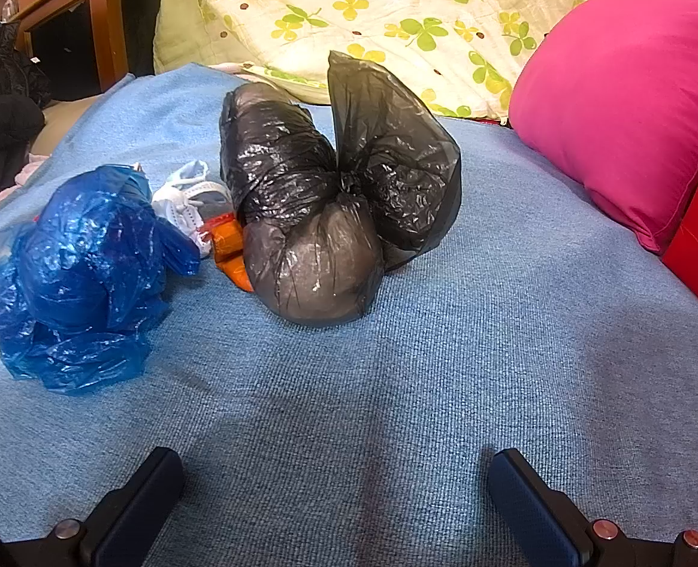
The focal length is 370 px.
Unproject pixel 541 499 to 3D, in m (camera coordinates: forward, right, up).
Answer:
(0.067, 0.047, -0.048)

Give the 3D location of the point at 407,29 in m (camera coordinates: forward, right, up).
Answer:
(0.633, 0.126, 0.541)

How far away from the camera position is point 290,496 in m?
0.09

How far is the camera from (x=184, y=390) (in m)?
0.12

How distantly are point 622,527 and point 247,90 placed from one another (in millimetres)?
219

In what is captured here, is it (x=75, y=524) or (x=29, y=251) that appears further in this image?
(x=29, y=251)

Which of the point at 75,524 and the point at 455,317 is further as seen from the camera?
the point at 455,317

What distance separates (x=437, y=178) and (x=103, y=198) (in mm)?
117

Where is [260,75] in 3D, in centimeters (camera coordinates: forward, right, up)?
(54.3, -14.3, 36.2)

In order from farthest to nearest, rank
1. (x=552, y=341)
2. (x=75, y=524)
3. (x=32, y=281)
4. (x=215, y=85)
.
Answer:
(x=215, y=85) > (x=552, y=341) > (x=32, y=281) > (x=75, y=524)

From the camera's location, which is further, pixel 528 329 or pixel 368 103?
pixel 528 329

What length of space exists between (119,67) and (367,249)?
95.1cm

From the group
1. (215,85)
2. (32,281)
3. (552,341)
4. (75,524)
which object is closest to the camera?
(75,524)

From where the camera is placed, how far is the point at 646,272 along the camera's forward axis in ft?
0.67

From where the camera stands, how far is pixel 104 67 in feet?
2.12

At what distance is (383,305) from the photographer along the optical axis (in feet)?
0.50

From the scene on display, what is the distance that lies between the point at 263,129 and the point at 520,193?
219mm

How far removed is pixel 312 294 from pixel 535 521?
0.10m

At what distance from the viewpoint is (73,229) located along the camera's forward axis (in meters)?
0.10

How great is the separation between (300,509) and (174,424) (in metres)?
0.05

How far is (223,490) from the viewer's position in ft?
0.30

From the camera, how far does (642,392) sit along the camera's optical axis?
12.5 centimetres

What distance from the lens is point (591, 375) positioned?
0.427 ft
